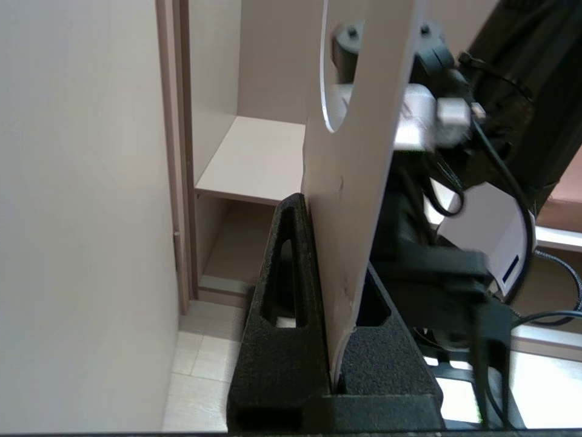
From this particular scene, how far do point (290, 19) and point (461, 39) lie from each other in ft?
1.682

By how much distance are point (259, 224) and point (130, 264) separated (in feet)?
2.550

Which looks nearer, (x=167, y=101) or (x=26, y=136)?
(x=26, y=136)

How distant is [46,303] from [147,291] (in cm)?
38.2

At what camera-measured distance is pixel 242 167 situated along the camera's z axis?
113.2cm

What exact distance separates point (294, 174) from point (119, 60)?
0.638 meters

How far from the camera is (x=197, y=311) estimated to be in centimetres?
119.0

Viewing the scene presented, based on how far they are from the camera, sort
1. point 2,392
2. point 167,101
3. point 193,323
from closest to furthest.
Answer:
1. point 2,392
2. point 167,101
3. point 193,323

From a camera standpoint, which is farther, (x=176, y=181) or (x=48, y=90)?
(x=176, y=181)

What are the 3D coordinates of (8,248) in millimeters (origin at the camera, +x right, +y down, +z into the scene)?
(-276, 29, 372)

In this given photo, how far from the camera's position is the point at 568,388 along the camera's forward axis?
1177 mm

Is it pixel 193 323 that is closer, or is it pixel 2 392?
pixel 2 392

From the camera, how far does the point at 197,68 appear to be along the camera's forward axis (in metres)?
0.893

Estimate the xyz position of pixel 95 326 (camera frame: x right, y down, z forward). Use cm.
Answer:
(-29.6, 16.4, 58.4)

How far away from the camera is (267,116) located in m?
1.426

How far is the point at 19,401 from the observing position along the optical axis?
409 mm

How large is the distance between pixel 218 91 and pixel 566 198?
975mm

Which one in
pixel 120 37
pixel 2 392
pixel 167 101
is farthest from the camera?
pixel 167 101

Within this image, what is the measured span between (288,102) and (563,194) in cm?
86.6

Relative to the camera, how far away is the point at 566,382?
1.190m

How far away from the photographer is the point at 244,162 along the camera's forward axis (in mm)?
1158

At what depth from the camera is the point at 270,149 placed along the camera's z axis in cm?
124.7

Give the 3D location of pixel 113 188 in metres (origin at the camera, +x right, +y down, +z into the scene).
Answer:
(-0.280, -0.048, 0.611)
